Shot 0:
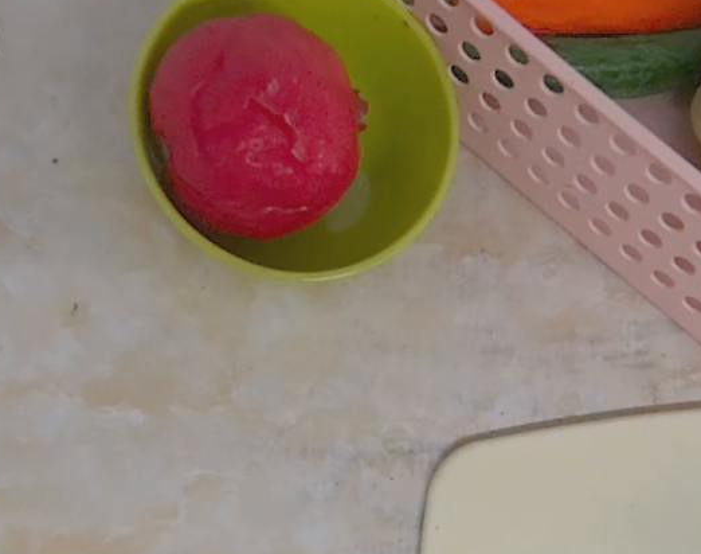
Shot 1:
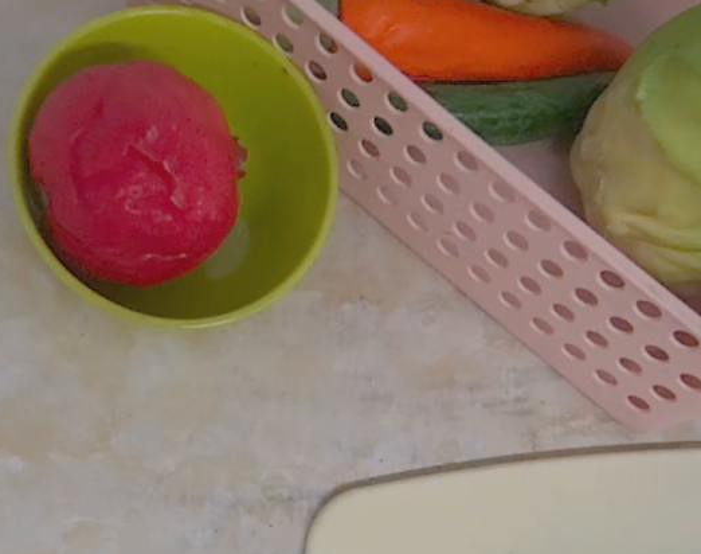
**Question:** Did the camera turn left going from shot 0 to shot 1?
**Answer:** no

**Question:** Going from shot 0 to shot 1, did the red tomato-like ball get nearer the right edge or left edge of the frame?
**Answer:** left edge

